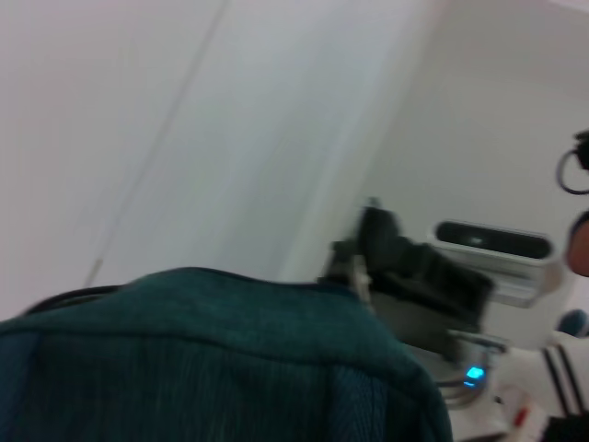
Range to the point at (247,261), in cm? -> The depth of the point at (247,261) is 99.4 centimetres.
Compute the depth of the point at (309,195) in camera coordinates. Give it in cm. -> The point at (309,195) appears at a camera distance of 113.3 centimetres.
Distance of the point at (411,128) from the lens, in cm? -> From where the picture was taken, the point at (411,128) is about 142.1 centimetres away.
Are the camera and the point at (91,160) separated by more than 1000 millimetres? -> no
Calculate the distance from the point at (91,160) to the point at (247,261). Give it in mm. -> Taking depth into account, the point at (91,160) and the point at (247,261) are 496 millimetres apart.
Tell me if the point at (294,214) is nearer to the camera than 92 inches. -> yes
